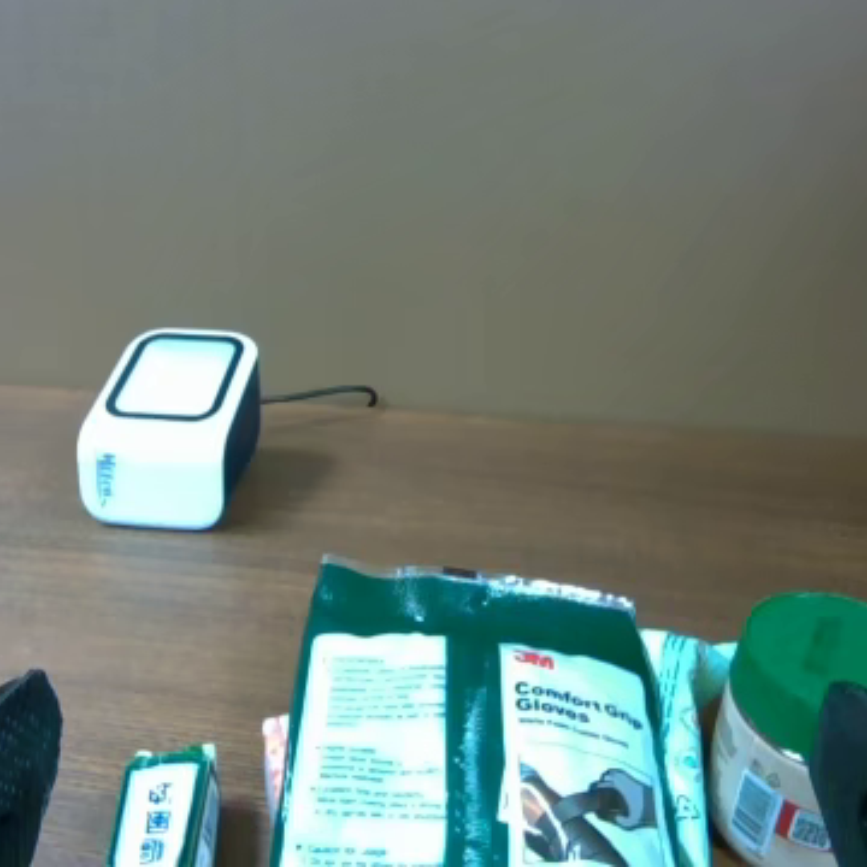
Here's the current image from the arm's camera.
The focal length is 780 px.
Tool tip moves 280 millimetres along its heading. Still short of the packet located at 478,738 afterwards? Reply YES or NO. NO
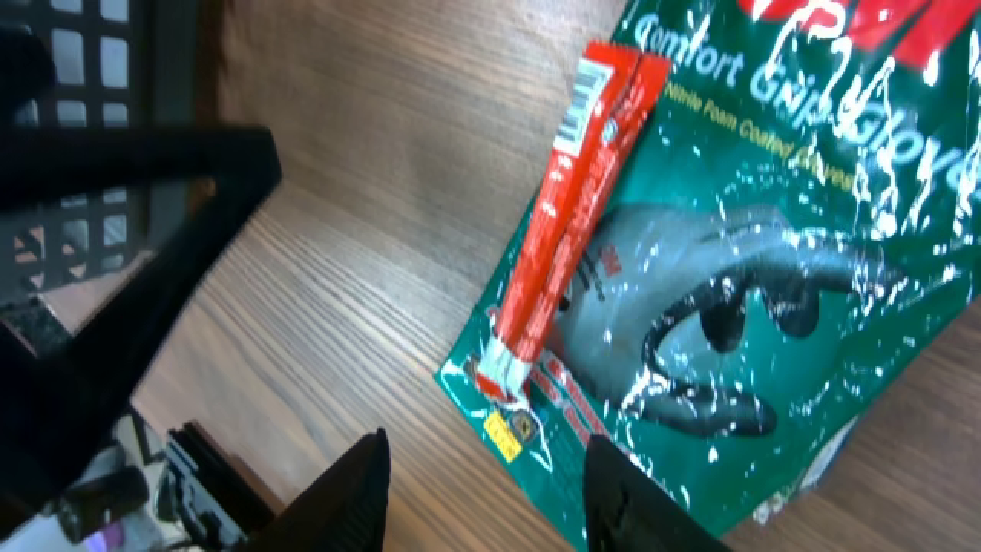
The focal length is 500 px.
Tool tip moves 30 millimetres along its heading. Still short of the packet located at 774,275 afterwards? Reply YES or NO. YES
